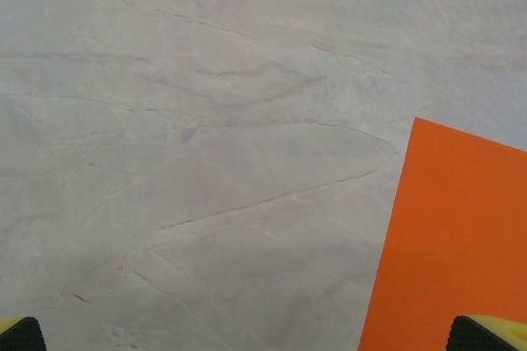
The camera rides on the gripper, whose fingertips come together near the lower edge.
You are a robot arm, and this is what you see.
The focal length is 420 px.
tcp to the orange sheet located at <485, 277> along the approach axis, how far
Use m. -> about 0.063 m
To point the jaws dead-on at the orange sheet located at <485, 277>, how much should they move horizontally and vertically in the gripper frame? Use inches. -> 3.8 in to the right; 1.3 in down
